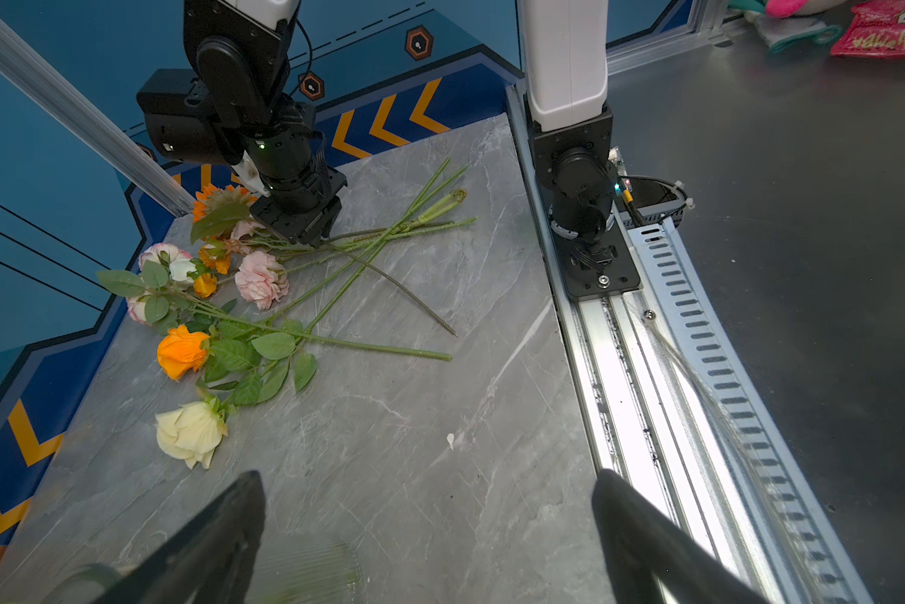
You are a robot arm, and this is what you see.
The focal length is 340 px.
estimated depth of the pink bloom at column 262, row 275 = 470 millimeters
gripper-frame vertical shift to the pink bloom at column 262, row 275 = Down: 100 millimeters
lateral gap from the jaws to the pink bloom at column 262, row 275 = Left: 226 millimeters
